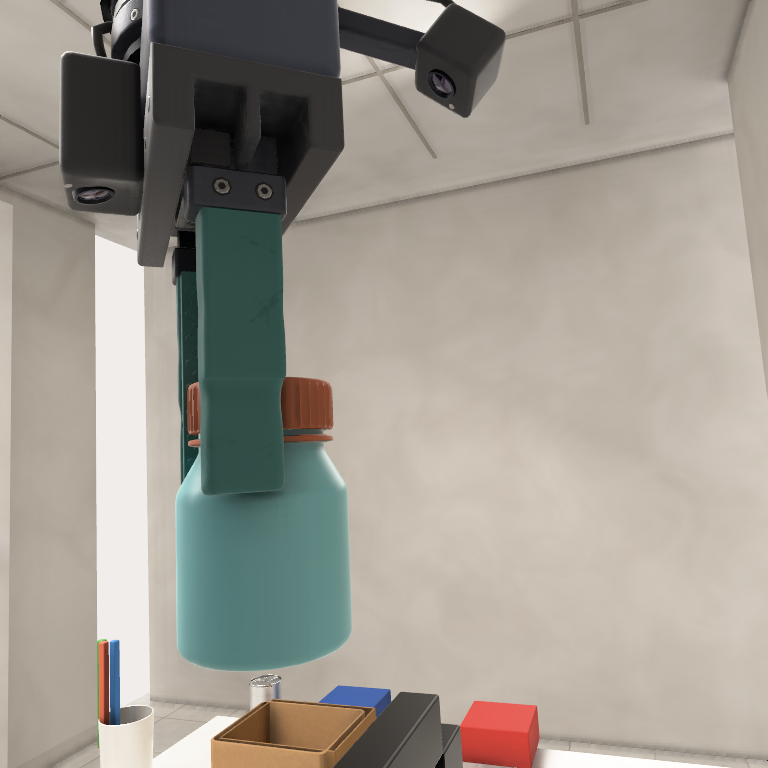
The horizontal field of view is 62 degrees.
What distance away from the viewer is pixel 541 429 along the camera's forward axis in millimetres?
2942

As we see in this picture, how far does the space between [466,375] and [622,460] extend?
80.6 cm

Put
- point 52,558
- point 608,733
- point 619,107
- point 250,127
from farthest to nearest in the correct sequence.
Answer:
point 52,558 > point 608,733 > point 619,107 > point 250,127

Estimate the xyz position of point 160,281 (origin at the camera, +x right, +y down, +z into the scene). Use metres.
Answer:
(-1.335, -0.612, 3.792)

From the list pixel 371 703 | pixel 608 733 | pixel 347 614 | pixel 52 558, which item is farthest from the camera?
pixel 52 558

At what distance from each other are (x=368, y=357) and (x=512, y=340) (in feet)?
2.430

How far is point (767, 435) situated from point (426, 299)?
1.616 meters

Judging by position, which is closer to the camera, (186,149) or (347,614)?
(186,149)

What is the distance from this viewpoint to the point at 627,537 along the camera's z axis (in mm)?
2774

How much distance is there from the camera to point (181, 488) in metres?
0.185

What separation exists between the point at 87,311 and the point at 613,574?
9.345 ft

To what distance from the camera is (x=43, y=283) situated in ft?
9.940

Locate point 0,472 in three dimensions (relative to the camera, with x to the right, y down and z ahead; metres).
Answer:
(-1.518, 0.350, 2.513)

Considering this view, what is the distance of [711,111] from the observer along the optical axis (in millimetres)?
2575

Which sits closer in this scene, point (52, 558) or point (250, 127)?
point (250, 127)

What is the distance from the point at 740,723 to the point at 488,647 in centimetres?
103.9

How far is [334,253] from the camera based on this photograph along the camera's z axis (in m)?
3.399

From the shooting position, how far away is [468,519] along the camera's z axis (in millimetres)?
3025

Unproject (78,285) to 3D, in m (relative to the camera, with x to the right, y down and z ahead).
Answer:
(-1.554, -0.501, 3.230)

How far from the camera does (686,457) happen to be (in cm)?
272.0

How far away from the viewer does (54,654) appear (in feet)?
9.505

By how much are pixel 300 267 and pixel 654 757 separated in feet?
9.215
